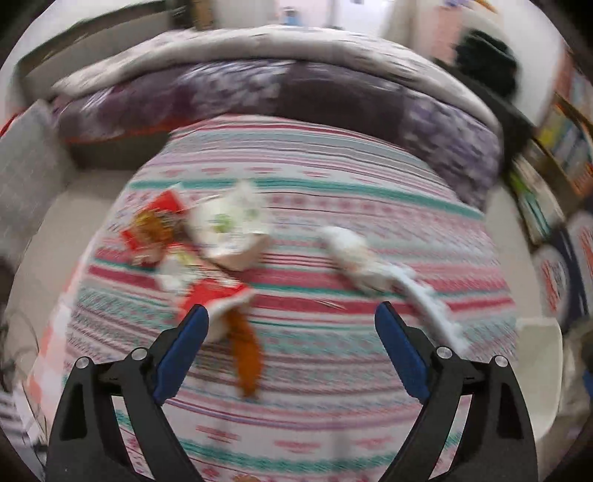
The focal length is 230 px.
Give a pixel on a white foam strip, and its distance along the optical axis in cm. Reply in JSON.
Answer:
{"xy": [434, 304], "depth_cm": 19.5}

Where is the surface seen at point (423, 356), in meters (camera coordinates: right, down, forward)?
(0.050, 0.043, 0.070)

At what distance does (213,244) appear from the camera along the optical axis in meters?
0.215

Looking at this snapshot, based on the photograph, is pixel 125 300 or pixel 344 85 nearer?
pixel 125 300

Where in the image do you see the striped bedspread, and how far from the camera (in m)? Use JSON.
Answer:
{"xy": [334, 185], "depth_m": 0.282}

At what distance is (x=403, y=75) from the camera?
348 mm

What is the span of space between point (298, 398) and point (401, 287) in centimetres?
14.9

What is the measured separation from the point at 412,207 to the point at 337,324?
0.189 meters

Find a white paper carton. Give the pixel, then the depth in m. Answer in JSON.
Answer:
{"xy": [230, 230], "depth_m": 0.225}

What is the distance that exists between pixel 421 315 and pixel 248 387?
0.607ft

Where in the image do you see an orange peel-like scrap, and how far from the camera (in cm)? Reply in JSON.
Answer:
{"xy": [248, 352], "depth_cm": 17.7}

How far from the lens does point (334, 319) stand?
206mm

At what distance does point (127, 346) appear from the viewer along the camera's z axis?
174 mm

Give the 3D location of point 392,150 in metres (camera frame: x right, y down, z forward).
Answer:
(0.183, -0.174, 0.360)

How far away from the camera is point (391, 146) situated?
1.230 feet

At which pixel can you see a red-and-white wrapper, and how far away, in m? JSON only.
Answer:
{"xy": [211, 293], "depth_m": 0.159}

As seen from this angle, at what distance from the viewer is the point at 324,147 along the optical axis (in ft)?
1.109

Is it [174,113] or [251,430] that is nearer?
[251,430]

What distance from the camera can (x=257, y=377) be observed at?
16.8cm

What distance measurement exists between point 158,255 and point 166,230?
0.030 metres

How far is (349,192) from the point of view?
27.9 centimetres

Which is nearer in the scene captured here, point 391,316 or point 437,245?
point 391,316

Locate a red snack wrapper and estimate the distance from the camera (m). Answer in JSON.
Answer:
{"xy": [156, 226], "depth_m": 0.210}
